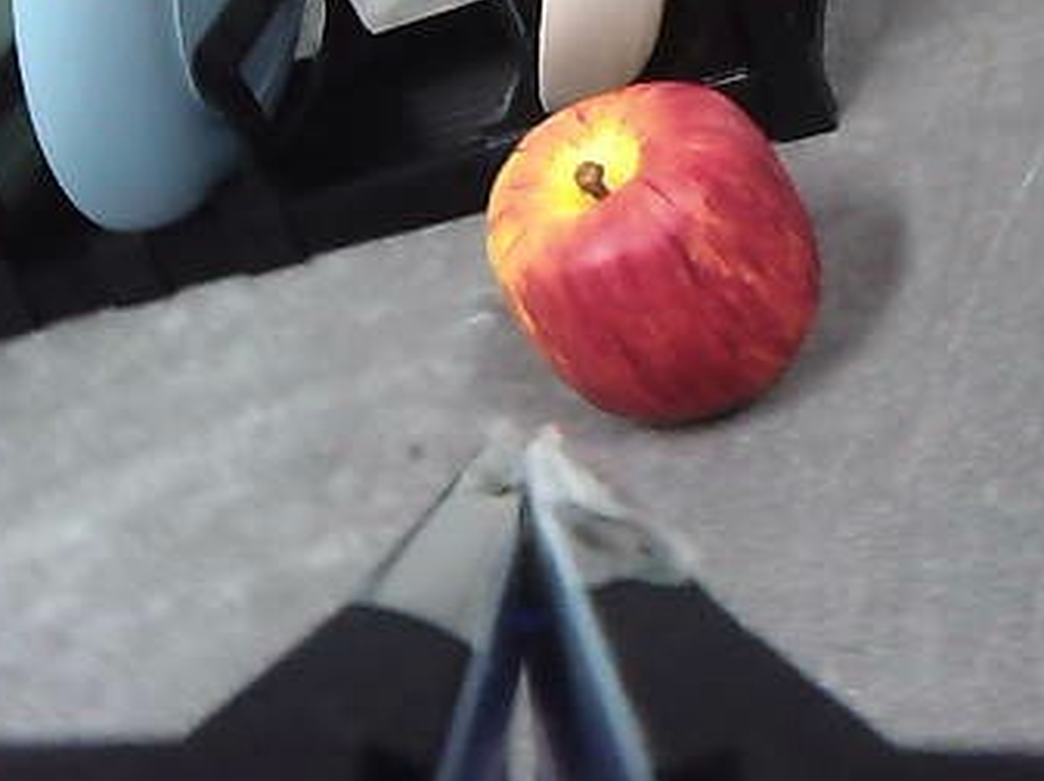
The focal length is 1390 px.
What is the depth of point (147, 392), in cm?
43.8
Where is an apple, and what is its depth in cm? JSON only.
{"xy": [649, 227], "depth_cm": 28.3}
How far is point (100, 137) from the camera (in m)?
0.402
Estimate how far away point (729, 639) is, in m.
0.093
